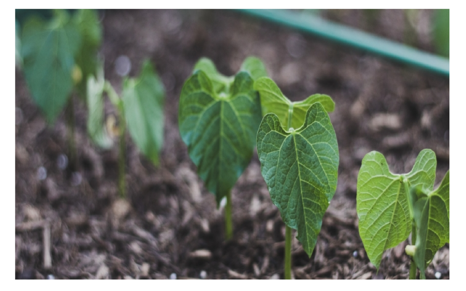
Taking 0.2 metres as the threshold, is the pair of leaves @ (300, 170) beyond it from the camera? yes
